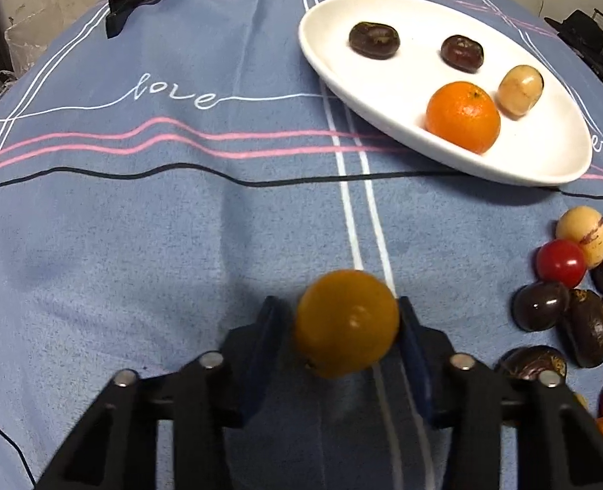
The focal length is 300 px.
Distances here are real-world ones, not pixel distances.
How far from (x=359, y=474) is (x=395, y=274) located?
0.308ft

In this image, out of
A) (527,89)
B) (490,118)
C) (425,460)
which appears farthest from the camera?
(527,89)

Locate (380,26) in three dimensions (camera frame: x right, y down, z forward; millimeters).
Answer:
(58, -174, 190)

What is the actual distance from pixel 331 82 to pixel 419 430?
174mm

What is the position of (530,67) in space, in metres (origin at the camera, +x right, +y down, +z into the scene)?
(0.173, -0.136, 0.153)

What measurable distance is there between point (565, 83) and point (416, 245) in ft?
1.129

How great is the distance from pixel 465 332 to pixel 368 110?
119 millimetres

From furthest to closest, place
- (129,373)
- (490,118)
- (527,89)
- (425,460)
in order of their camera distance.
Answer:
(527,89) > (490,118) > (425,460) > (129,373)

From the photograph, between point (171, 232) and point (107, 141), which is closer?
point (171, 232)

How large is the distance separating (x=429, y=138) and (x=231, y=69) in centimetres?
15.8

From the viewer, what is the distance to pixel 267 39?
21.8 centimetres

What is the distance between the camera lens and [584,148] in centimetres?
14.6

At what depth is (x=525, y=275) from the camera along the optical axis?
137mm

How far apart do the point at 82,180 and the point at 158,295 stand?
94mm

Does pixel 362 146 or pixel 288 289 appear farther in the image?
pixel 362 146

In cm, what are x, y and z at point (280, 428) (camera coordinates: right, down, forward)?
(-1.0, 7.3, 10.5)

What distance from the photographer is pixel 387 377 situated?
0.381 feet

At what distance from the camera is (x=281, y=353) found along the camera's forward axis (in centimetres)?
12.0

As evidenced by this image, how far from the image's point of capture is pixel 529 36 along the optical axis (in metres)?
0.274

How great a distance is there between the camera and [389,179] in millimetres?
158

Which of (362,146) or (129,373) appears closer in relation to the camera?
(129,373)

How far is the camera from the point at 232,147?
0.164 meters

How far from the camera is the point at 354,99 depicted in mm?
138
